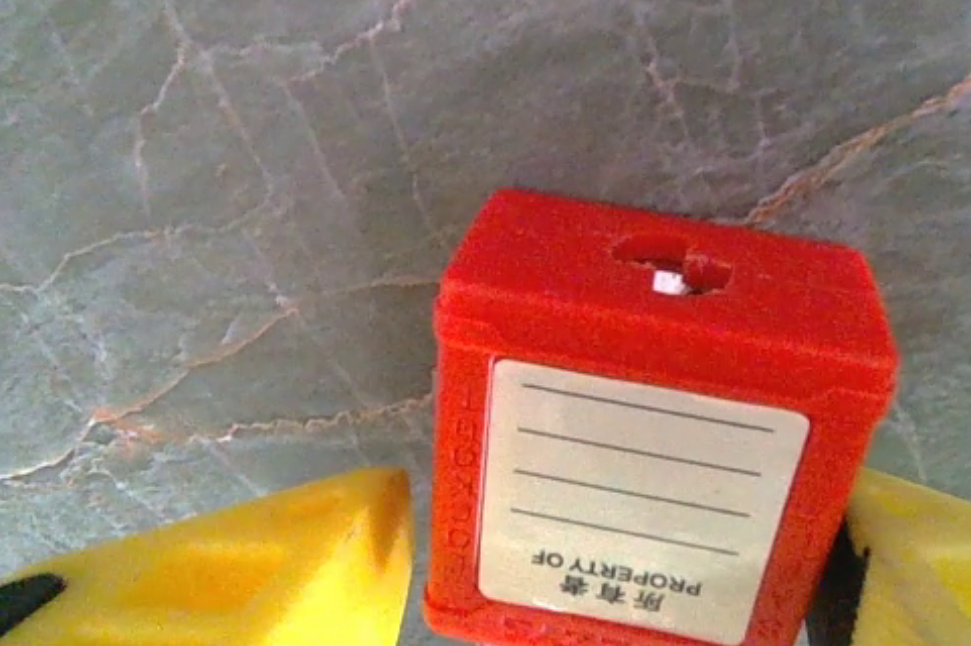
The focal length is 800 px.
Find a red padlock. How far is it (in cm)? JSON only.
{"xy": [667, 386], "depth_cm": 6.5}
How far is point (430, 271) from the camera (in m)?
0.089
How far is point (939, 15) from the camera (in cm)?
6.9
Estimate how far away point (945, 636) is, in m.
0.057
